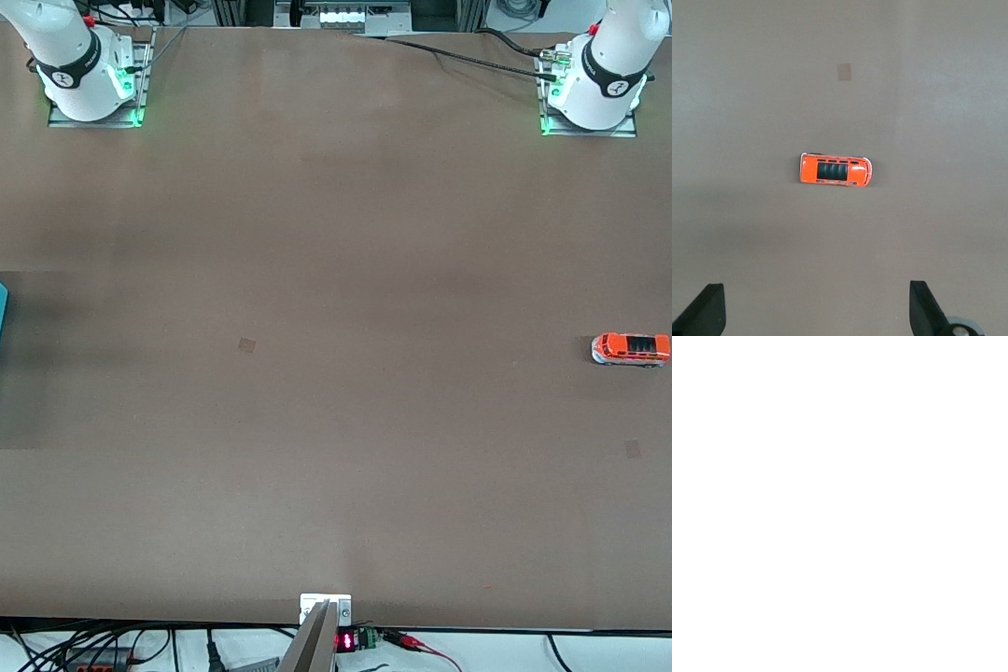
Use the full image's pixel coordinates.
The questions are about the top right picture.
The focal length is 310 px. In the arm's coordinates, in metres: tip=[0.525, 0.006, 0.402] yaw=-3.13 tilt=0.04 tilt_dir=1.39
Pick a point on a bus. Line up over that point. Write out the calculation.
Bus: at (835, 169)
Where the gripper would land: (834, 181)
Gap right in the picture ≈ 0.001 m
Gap up in the picture ≈ 0.019 m
Picture right, in the arm's axes = (cos(yaw), sin(yaw)) = (cos(-3.13), sin(-3.13)) = (-1.000, -0.012)
Picture up, in the arm's axes = (-sin(yaw), cos(yaw)) = (0.012, -1.000)
Move = gap right × picture right + gap up × picture up = 0.001 × (-1.000, -0.012) + 0.019 × (0.012, -1.000) = (-0.001, -0.019) m
Goal = tip + move = (0.525, 0.006) + (-0.001, -0.019) = (0.524, -0.013) m
Distance to move = √((-0.001)² + (-0.019)²) = 0.019 m
Lined up before the move (within 0.02 m)? 0.019 < 0.02, so yes
